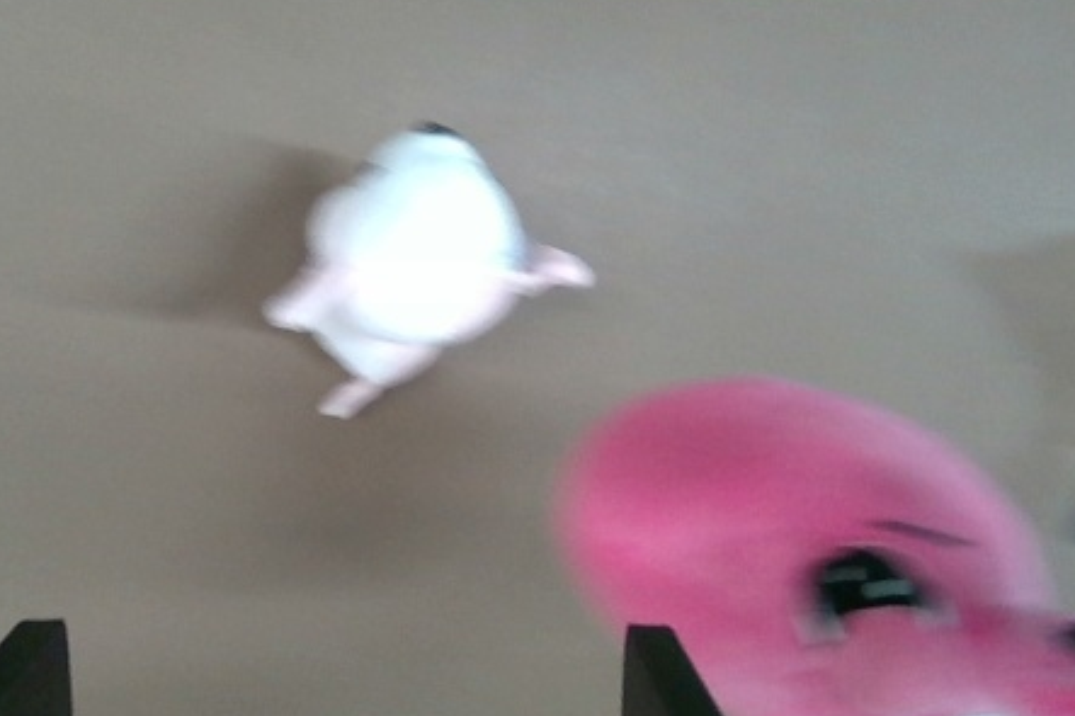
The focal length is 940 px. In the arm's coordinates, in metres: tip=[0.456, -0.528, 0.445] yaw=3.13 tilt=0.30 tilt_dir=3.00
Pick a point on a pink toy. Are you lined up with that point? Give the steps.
Pink toy: at (848, 581)
Spot straight below the gripper: (180, 340)
Error right in the picture ≈ 0.231 m
Error up in the picture ≈ -0.067 m
Picture right, in the arm's axes = (cos(yaw), sin(yaw)) = (cos(3.13), sin(3.13)) = (-1.000, 0.012)
Picture up, in the arm's axes = (-sin(yaw), cos(yaw)) = (-0.012, -1.000)
Move = error right * picture right + error up * picture up = 0.231 * (-1.000, 0.012) + (-0.067) * (-0.012, -1.000) = (-0.230, 0.070) m
Goal = tip + move = (0.456, -0.528) + (-0.230, 0.070) = (0.226, -0.458) m
Distance to move = sqrt((-0.230)^2 + 0.070^2) = 0.240 m
Lined up (within 0.02 m)? 0.240 >= 0.02, so no
